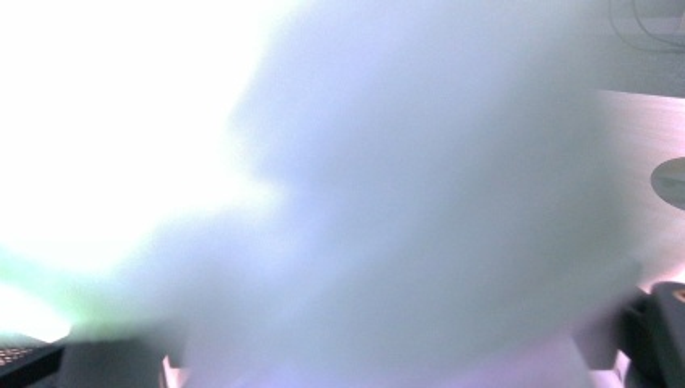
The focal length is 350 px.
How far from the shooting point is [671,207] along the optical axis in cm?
23.8

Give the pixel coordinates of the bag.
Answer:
(404, 210)
